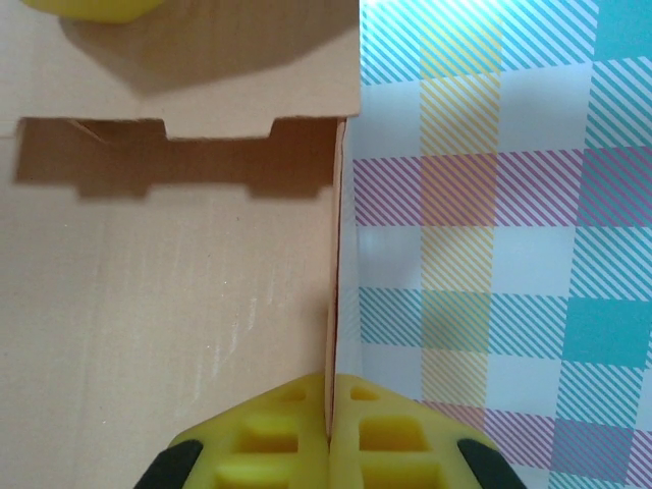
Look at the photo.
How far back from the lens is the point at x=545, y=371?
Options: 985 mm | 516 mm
516 mm
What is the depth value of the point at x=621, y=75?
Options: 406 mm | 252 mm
406 mm
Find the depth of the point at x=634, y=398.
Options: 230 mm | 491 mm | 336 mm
491 mm
